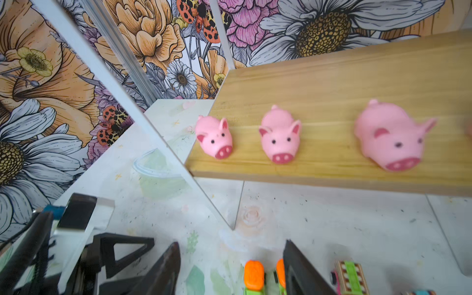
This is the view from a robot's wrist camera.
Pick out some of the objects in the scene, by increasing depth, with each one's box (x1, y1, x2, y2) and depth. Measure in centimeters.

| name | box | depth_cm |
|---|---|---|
| pink pig toy | [354, 100, 437, 172] | 10.3 |
| pink pig toy | [259, 105, 301, 164] | 12.7 |
| pink pig toy | [195, 116, 233, 160] | 14.8 |
| orange and green toy | [244, 260, 265, 295] | 20.5 |
| wooden shelf board | [186, 30, 472, 196] | 21.8 |

